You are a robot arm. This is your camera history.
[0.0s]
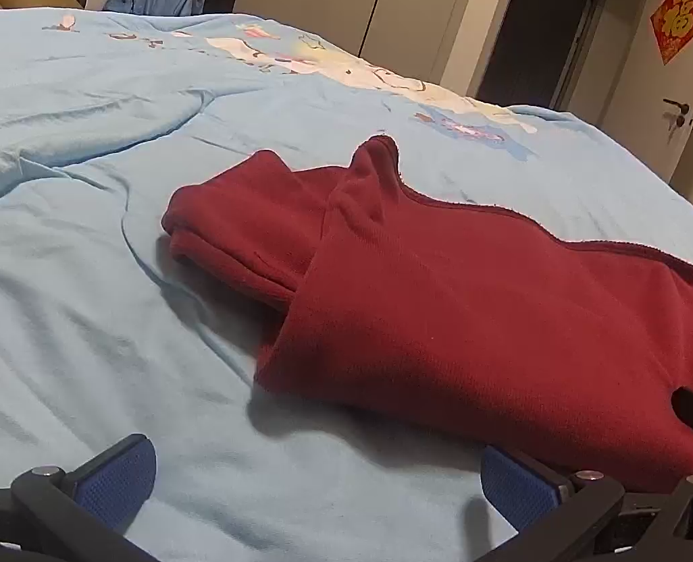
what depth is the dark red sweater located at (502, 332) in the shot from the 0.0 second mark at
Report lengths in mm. 222 mm
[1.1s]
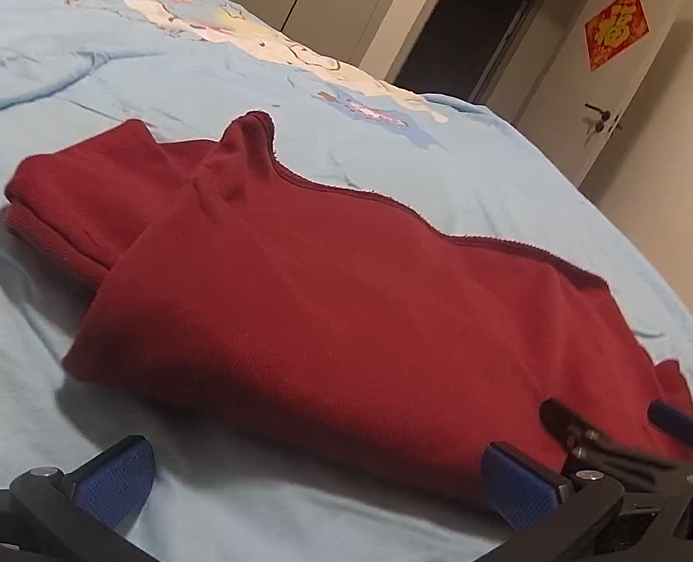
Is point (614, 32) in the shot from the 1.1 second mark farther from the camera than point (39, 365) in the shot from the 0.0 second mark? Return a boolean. True
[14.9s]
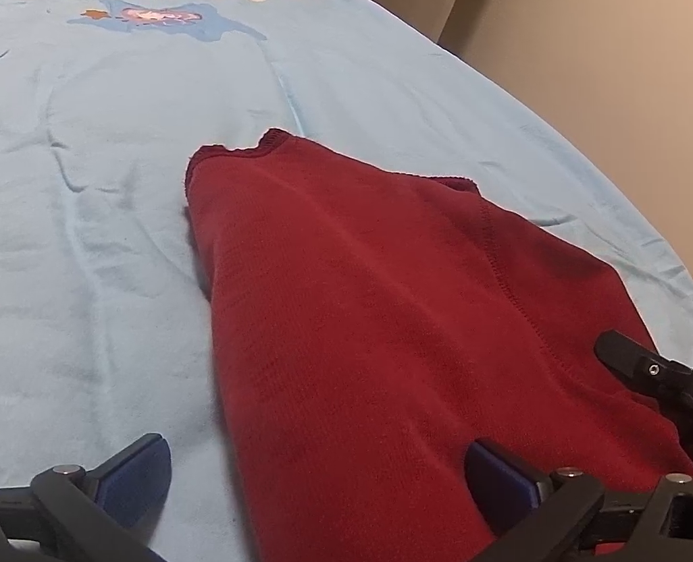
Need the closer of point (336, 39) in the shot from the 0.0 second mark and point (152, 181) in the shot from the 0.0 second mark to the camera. Point (152, 181) in the shot from the 0.0 second mark
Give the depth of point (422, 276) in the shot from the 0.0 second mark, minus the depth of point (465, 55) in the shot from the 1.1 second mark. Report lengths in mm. -4015 mm
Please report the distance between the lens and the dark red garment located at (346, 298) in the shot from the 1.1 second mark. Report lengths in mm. 248 mm
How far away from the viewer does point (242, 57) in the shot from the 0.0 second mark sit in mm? 1115 mm
